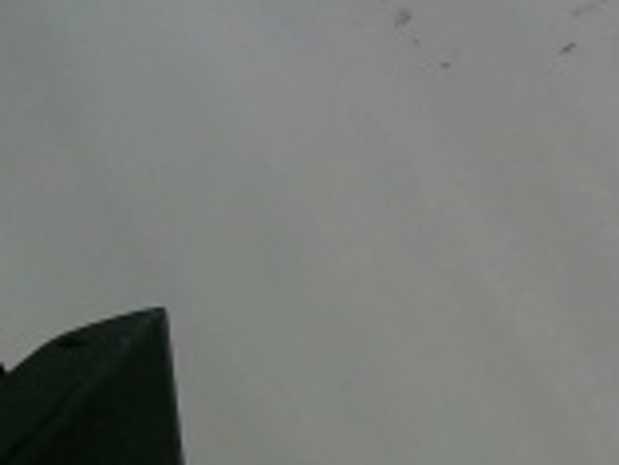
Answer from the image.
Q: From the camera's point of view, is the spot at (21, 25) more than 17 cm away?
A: Yes
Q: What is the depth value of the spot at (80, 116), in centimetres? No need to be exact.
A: Roughly 34 cm
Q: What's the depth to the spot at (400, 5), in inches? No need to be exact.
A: Roughly 12 in
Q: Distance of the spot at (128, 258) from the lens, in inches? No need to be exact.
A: Roughly 13 in
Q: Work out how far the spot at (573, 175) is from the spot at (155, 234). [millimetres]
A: Roughly 152 mm
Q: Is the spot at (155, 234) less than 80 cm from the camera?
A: Yes
